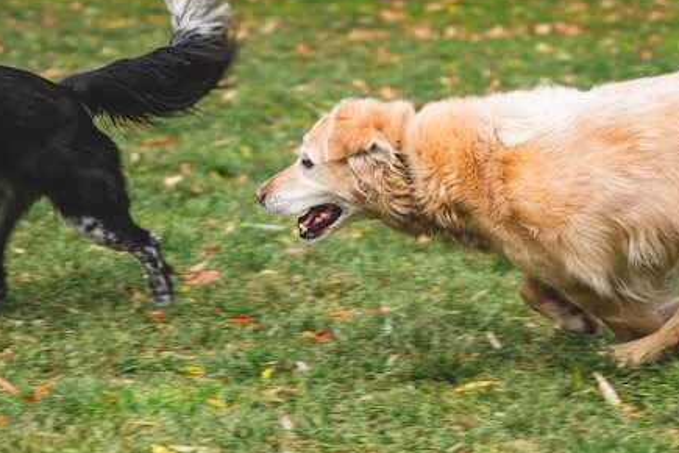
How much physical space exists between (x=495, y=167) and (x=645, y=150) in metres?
0.53

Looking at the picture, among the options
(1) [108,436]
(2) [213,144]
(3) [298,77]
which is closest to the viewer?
(1) [108,436]

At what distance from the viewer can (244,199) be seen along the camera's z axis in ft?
27.6

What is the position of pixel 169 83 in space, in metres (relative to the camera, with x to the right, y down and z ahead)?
(-0.75, -0.63, 6.68)

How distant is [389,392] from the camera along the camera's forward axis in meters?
5.40

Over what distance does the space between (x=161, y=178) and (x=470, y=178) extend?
11.9 feet

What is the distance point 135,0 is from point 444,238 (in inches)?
413

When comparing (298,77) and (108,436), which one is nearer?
(108,436)

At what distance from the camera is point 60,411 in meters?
5.12

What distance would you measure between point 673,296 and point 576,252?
56 cm

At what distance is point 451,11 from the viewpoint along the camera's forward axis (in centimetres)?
1503

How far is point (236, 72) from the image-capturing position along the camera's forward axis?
11.8m

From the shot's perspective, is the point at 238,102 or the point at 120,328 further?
the point at 238,102

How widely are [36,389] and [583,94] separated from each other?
2.28 m

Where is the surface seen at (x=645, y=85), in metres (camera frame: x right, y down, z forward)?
(1.12, -0.52, 5.62)

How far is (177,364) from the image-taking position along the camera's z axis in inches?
225

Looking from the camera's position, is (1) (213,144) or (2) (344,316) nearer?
(2) (344,316)

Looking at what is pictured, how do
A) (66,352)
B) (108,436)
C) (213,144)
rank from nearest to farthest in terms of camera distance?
(108,436) → (66,352) → (213,144)

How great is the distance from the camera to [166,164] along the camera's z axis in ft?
30.1

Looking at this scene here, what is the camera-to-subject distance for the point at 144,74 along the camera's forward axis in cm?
663

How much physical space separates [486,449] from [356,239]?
9.60ft

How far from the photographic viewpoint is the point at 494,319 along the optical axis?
21.0 feet

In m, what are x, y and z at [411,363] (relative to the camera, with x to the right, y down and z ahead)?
(0.27, 0.51, 5.76)
